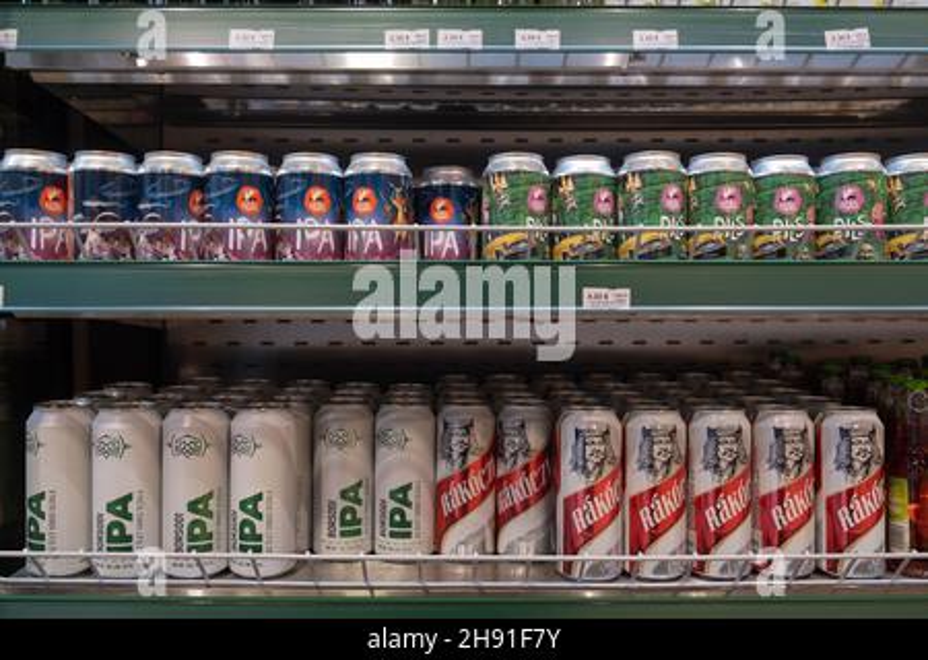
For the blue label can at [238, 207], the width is 0.06 meters.
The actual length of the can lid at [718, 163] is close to 0.06 meters.
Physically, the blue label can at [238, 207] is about 0.11 meters in length.
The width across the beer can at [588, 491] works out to 0.06 meters.
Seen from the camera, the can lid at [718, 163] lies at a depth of 1.23 meters.
